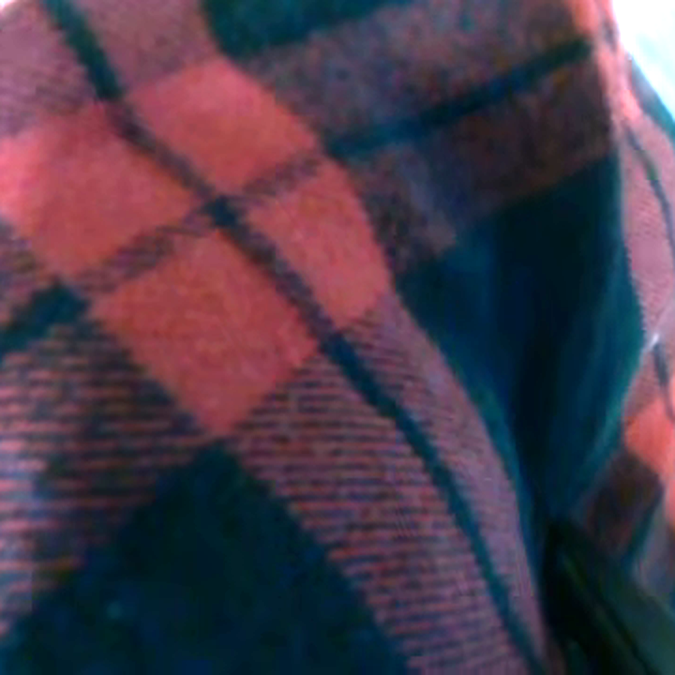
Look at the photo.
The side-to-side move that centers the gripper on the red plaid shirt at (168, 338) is 2.1 cm left.
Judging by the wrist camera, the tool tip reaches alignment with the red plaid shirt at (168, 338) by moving up.
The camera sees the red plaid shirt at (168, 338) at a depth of 5.8 cm.
